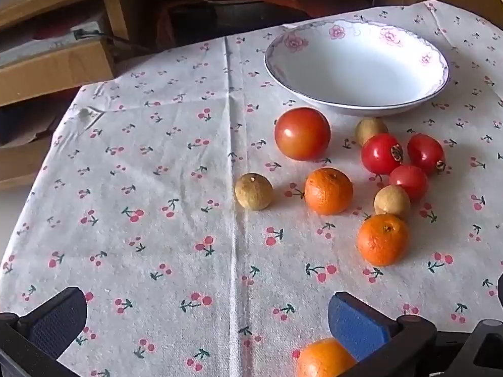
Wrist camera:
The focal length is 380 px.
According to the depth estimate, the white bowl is 361 millimetres from the camera.
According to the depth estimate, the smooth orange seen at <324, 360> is 164 millimetres from the camera.
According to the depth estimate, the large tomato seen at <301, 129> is 269 millimetres from the camera.
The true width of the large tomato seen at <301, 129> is 43 millimetres.
